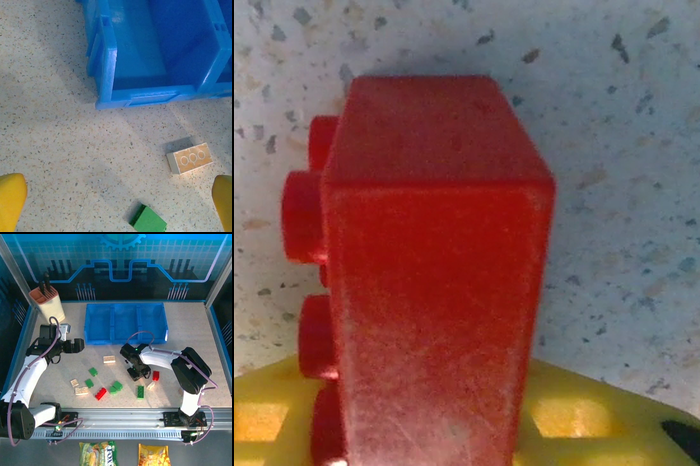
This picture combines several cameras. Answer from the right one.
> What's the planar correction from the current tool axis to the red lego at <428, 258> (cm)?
right by 0.2 cm, up by 4.6 cm
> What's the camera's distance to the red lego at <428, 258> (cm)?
4.5 cm
